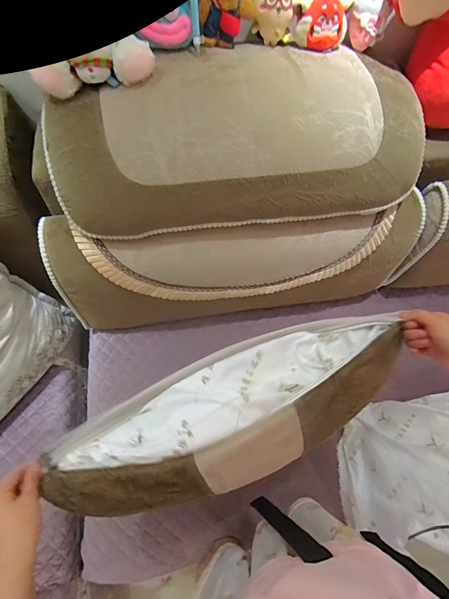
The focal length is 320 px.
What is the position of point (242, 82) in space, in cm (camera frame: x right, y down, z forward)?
(3.2, -38.9, 57.6)

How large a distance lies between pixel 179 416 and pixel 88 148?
460 mm

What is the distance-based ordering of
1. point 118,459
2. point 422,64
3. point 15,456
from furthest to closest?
1. point 15,456
2. point 422,64
3. point 118,459

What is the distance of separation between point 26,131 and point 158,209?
1.246ft

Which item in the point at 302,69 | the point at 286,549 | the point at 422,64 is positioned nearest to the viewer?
the point at 286,549

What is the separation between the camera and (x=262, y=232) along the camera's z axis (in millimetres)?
728

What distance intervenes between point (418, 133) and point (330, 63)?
0.22 meters

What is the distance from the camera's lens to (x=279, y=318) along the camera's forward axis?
0.98 m

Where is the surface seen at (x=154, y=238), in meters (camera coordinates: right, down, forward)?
(-0.150, -0.131, 0.691)

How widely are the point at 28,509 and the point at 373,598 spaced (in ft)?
1.21

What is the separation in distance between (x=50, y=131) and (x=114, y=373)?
1.972 ft

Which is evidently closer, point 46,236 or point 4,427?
point 46,236

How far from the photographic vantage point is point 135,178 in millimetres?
571

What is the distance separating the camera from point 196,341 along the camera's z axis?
951mm

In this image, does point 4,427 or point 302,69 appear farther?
point 4,427

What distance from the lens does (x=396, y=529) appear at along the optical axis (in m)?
0.73

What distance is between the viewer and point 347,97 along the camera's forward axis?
592 mm

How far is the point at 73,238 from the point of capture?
666 millimetres

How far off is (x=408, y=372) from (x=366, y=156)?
2.081 feet

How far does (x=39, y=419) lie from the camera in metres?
0.83

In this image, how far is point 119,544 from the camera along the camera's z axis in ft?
2.43

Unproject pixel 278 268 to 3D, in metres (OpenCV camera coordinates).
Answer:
(0.135, -0.077, 0.804)

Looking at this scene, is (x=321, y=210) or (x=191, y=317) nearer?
(x=321, y=210)
